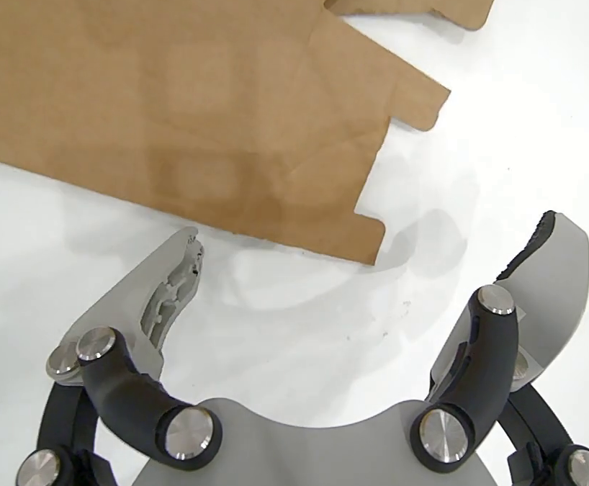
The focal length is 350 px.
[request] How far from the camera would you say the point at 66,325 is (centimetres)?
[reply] Approximately 12.9 centimetres.
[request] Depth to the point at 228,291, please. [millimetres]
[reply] Approximately 137 millimetres.
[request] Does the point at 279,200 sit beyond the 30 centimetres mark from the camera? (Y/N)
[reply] N.
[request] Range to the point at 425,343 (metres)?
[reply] Approximately 0.165 metres.
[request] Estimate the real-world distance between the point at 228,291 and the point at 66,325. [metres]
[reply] Approximately 0.054 metres.
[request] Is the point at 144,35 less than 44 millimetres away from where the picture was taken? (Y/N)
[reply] N.
